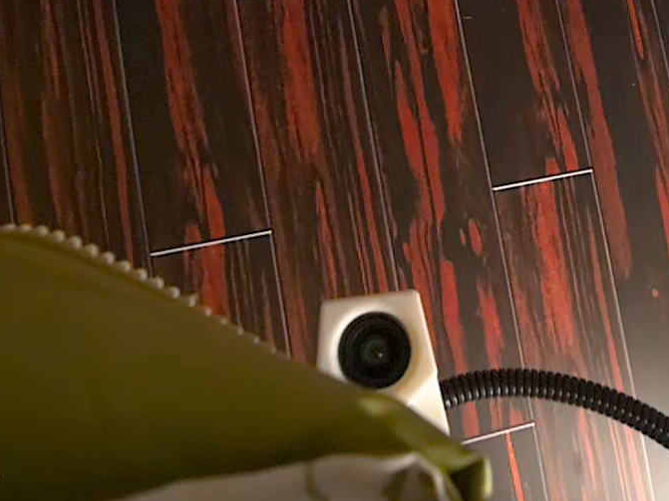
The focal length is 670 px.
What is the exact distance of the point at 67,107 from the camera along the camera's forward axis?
2.227 ft

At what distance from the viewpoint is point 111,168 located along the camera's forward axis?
0.679m

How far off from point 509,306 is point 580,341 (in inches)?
3.26

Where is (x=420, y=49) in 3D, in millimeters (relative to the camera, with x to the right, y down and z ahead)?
(93, -197, 679)

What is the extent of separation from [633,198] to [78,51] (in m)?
0.573

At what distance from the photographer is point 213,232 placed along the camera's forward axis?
680mm

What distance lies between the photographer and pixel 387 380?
204mm

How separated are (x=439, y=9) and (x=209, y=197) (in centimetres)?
29.3

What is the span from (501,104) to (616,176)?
5.73 inches

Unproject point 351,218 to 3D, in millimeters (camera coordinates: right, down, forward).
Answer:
(23, -32, 681)

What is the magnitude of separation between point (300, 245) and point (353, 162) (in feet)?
0.303

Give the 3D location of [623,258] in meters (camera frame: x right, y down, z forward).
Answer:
(0.310, 0.009, 0.676)

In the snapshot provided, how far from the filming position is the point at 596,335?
67.8 centimetres

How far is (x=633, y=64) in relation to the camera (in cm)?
67.4

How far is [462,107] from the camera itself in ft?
2.226

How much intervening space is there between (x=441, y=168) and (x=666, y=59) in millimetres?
281

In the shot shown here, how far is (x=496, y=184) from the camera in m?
0.679

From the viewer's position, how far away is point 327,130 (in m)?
0.680
